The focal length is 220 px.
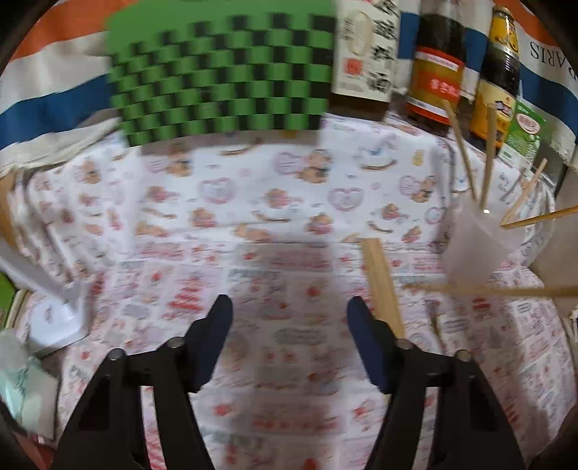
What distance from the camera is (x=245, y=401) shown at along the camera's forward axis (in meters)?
0.140

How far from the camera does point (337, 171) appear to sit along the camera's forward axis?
206 mm

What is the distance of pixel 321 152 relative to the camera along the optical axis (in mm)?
190

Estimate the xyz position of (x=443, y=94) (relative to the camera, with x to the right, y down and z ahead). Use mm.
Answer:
(170, -159, 156)

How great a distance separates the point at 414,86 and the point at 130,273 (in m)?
0.414

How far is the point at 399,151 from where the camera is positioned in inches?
7.31

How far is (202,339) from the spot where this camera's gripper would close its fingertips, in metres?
0.064

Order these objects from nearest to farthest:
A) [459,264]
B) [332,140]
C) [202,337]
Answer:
[202,337]
[332,140]
[459,264]

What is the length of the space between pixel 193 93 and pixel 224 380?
22.5 cm

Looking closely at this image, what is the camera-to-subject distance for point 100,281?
0.779ft

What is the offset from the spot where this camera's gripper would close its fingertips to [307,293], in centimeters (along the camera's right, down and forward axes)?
(2.0, 1.8, 8.9)

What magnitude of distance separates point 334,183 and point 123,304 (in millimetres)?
273

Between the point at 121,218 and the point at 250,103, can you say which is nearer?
the point at 250,103

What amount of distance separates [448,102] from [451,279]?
0.210 meters

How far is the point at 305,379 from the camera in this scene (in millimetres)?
157

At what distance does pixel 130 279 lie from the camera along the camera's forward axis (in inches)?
8.86

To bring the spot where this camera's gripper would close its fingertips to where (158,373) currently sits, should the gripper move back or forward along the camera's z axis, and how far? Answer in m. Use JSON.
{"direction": "back", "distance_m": 0.076}

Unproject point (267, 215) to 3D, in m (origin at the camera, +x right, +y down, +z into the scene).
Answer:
(-0.022, -0.029, 0.241)

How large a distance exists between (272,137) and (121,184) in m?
0.177

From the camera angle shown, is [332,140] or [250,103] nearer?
[250,103]

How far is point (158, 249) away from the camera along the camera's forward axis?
10.02 inches

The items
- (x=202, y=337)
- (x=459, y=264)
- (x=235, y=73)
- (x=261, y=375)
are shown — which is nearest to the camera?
(x=202, y=337)

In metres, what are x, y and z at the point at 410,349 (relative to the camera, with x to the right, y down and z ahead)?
(0.047, 0.041, 0.068)

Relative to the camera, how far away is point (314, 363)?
0.549 feet

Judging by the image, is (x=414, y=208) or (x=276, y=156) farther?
(x=414, y=208)

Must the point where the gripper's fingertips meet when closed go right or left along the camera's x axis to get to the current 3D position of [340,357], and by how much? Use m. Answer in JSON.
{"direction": "right", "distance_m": 0.046}
